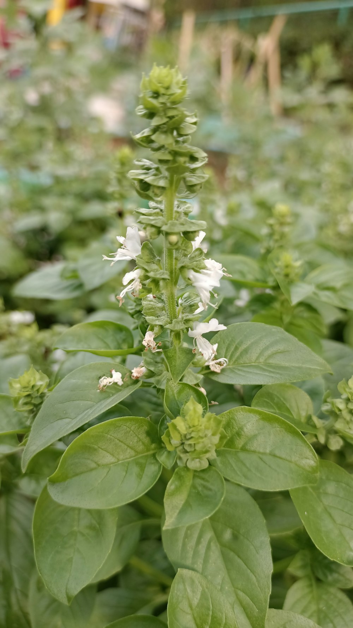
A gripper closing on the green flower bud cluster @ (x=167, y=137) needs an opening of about two centimetres.
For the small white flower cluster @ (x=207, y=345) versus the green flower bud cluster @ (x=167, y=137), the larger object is the green flower bud cluster.
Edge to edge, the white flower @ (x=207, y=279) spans one centimetre.
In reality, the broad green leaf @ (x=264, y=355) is two centimetres wide.
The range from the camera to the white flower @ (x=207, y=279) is nineteen centimetres.
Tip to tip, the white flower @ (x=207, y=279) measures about two centimetres.
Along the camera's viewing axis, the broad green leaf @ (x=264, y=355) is twenty-one centimetres out.
